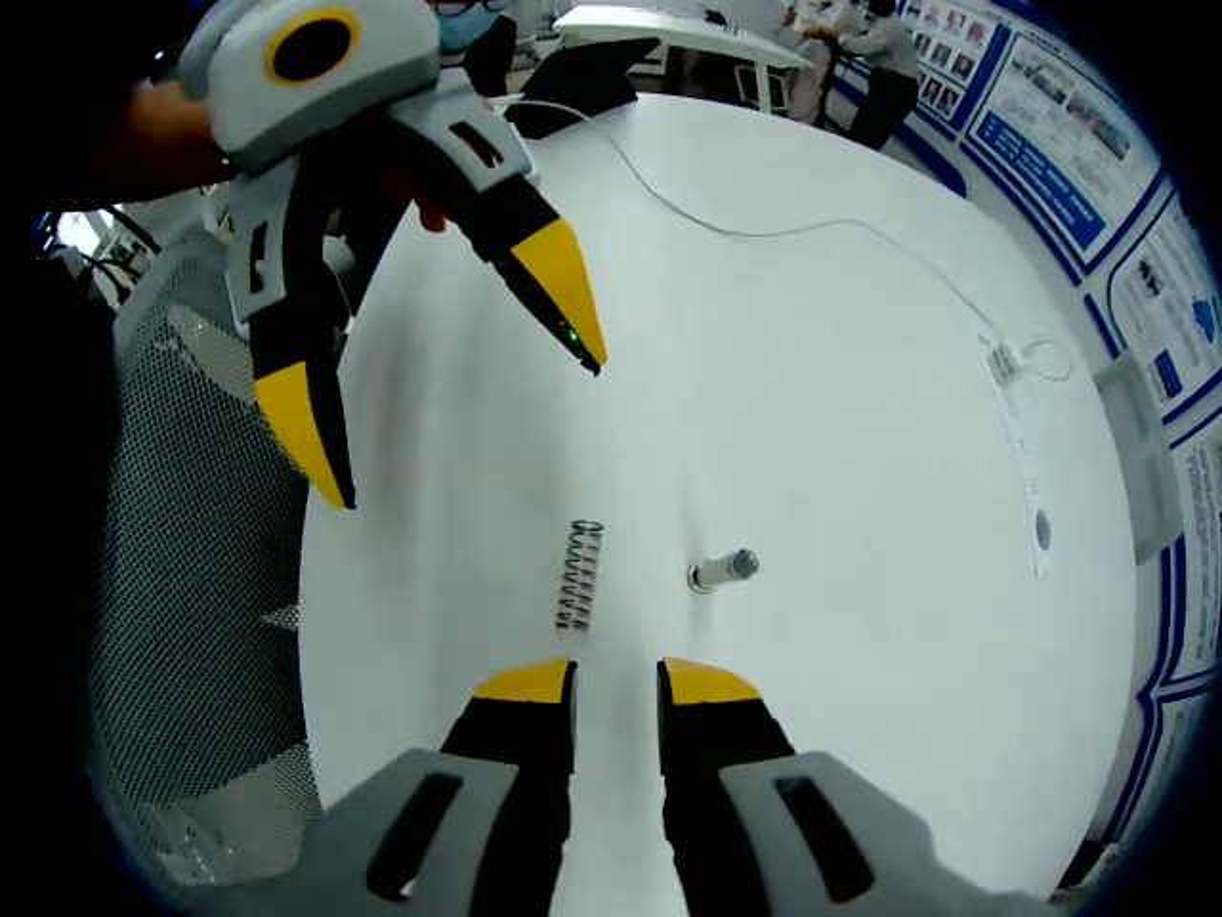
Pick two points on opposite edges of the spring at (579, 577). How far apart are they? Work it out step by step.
Real span ~ 5.4 cm
Endpoints: (572, 629), (587, 519)
Span in the image = sqrt((587 - 572)**2 + (629 - 519)**2) = 111 px
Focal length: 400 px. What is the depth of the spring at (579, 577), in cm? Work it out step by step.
Depth = focal length * real span / span in the image = 400 * 5.4 / 111 = 19.5 cm
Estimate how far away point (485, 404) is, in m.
0.216
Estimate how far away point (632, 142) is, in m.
0.338
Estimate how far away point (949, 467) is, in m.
0.226
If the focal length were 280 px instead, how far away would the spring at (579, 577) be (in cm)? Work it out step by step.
Depth = focal length * real span / span in the image = 280 * 5.4 / 111 = 13.6 cm
